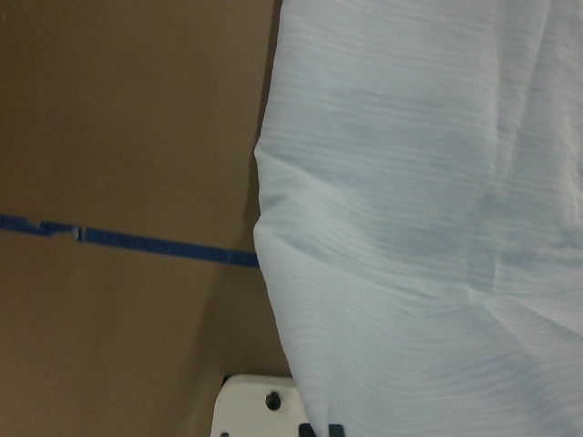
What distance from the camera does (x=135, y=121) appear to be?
27.0 centimetres

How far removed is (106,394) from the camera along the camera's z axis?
0.908 ft

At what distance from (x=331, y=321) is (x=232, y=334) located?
0.284 ft

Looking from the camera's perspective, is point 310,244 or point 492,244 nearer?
point 310,244

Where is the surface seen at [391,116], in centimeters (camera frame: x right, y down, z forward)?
(6.4, -6.8, 27.5)

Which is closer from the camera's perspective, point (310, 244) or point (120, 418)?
point (310, 244)

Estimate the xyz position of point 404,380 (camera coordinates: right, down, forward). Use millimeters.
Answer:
(63, 89, 237)

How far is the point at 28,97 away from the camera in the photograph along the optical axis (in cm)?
26.5

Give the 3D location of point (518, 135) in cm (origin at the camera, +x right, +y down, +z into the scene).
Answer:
(15.1, -5.7, 28.2)

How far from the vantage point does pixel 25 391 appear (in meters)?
0.273

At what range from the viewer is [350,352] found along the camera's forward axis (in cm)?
22.2

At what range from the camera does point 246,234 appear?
0.276 metres

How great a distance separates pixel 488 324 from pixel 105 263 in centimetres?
24.5

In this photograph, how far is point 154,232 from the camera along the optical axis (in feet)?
0.901

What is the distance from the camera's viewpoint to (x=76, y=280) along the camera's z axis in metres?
0.272

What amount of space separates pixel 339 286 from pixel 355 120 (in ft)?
0.352

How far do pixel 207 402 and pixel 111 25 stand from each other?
0.251 m

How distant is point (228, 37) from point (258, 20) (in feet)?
0.073

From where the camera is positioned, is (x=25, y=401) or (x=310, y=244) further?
(x=25, y=401)

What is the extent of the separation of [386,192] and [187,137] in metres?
0.133

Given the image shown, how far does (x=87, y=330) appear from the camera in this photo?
274 mm
